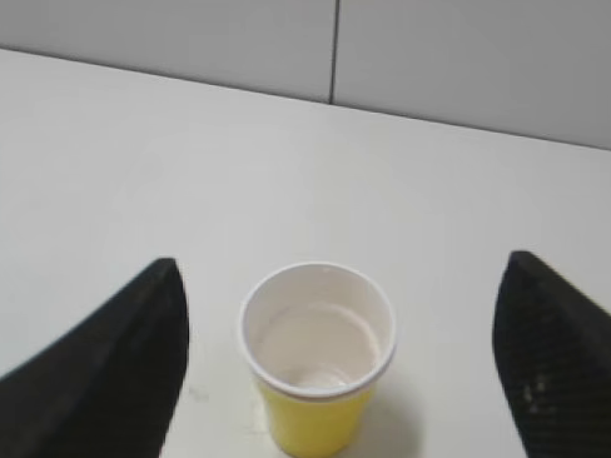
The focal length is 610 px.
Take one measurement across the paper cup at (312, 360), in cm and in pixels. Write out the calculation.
Real size: about 6.3 cm
Opposite edges: (257, 380), (394, 332)
Size in pixels = sqrt((394 - 257)^2 + (380 - 332)^2) = 145 px
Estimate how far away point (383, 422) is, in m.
0.327
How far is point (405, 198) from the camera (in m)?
0.459
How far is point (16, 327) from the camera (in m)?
0.353
